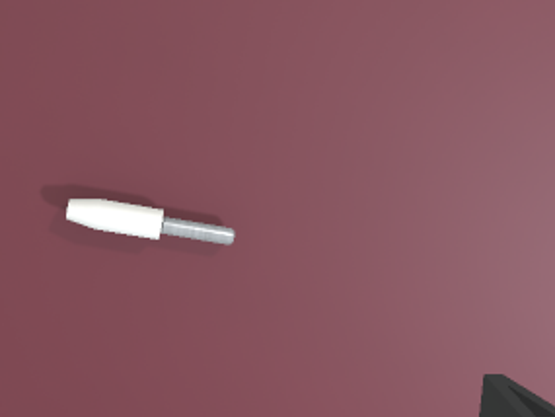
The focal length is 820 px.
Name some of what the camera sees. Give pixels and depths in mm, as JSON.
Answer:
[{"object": "plug", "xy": [141, 221], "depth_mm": 193}]

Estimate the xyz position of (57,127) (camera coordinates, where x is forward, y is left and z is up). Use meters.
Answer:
(0.189, 0.052, 0.019)

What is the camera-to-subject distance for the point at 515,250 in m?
0.216

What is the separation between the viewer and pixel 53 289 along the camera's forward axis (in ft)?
0.667

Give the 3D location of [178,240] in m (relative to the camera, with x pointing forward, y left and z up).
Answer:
(0.203, 0.025, -0.008)

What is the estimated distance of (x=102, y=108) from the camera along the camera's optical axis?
189 millimetres

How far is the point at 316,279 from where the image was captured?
0.695ft

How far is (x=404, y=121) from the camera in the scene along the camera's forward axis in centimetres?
20.0

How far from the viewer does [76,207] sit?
0.190 meters

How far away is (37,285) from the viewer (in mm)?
202

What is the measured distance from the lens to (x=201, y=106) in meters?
0.192
